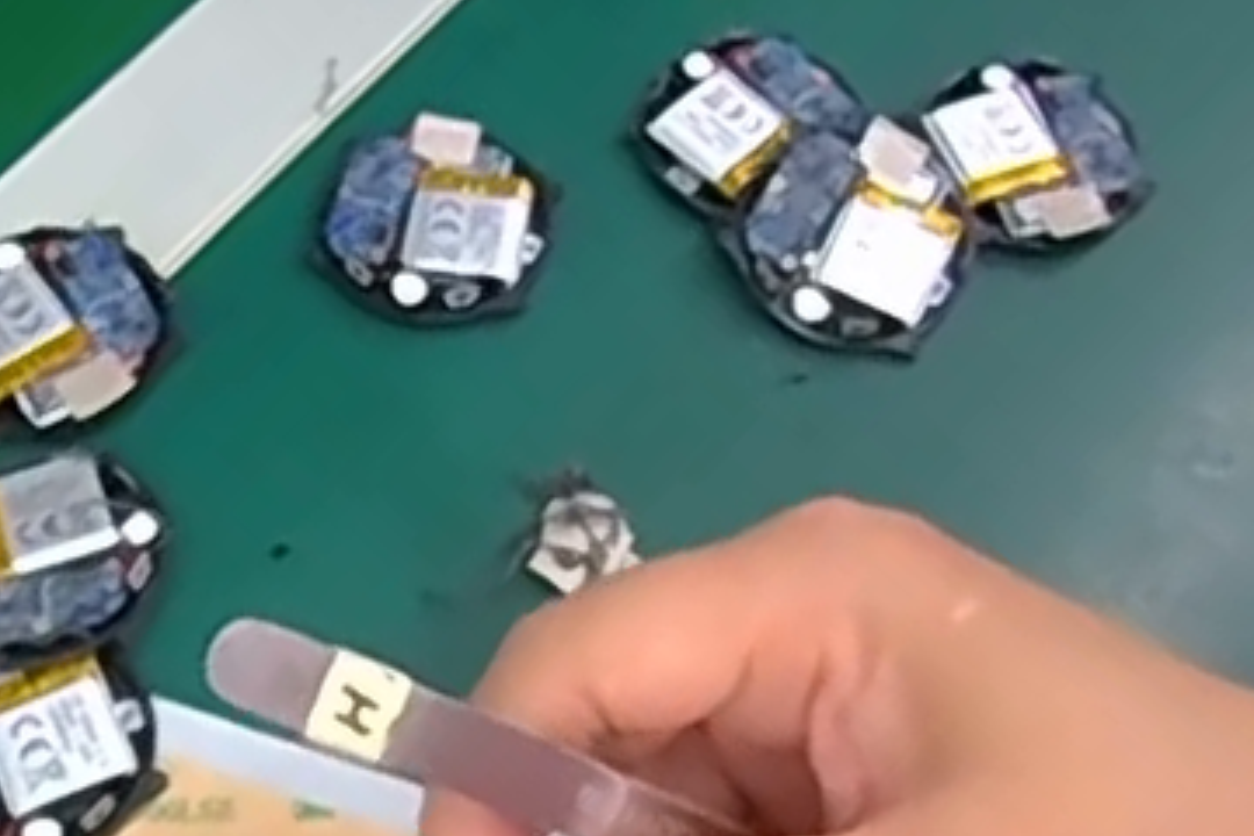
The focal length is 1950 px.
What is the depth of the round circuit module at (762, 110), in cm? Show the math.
Opposite edges: (651, 172), (823, 61)
Real size ≈ 4.0 cm
Apparent size = sqrt((823 - 651)^2 + (172 - 61)^2) = 205 px
Depth = focal length * real size / apparent size = 1950 * 4.0 / 205 = 38.0 cm
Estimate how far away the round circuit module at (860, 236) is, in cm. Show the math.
Opposite edges: (924, 140), (776, 323)
Real size ≈ 4.4 cm
Apparent size = sqrt((924 - 776)^2 + (323 - 140)^2) = 235 px
Depth = focal length * real size / apparent size = 1950 * 4.4 / 235 = 36.5 cm
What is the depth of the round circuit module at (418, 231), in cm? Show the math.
Opposite edges: (316, 219), (550, 219)
Real size ≈ 4.4 cm
Apparent size = 550 - 316 = 234 px
Depth = focal length * real size / apparent size = 1950 * 4.4 / 234 = 36.7 cm
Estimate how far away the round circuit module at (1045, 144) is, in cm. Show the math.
Opposite edges: (988, 63), (1089, 244)
Real size ≈ 4.0 cm
Apparent size = sqrt((1089 - 988)^2 + (244 - 63)^2) = 207 px
Depth = focal length * real size / apparent size = 1950 * 4.0 / 207 = 37.7 cm
